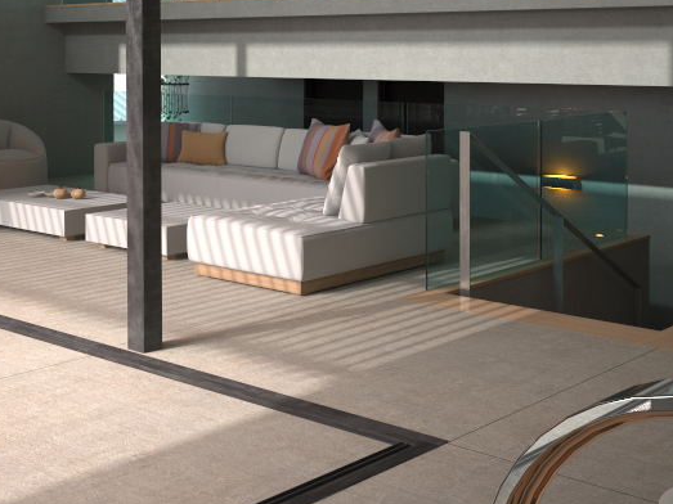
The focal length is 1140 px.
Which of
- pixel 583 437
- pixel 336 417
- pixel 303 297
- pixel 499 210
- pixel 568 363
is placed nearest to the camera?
pixel 583 437

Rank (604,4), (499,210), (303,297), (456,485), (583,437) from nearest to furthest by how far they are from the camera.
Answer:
1. (583,437)
2. (456,485)
3. (303,297)
4. (499,210)
5. (604,4)

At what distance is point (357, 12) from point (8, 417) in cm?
579

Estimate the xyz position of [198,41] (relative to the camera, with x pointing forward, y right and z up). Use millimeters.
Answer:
(11307, -1388, 2113)

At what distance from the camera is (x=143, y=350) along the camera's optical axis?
5.64 meters

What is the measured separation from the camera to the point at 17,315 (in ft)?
20.9

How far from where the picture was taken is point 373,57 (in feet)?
32.6

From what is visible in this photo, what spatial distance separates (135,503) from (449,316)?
2.91 meters

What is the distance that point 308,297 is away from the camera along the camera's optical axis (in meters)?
6.91

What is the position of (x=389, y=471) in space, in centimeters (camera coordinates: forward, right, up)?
(420, 18, -76)

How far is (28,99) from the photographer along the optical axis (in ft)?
40.8

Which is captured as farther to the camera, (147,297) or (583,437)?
(147,297)

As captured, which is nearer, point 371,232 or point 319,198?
point 371,232

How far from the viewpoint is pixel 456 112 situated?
1009 cm

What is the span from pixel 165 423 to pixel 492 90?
7.20 m

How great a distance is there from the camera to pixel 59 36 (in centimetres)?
1262

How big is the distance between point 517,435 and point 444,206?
109 inches

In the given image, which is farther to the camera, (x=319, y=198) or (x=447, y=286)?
(x=319, y=198)

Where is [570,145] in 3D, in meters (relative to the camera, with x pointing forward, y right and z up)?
(8.37, 1.70, 0.78)

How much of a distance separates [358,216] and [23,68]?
6447 mm

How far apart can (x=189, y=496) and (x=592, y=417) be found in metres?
3.54

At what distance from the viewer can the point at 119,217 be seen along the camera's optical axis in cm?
827

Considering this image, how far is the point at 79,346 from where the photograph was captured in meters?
5.77
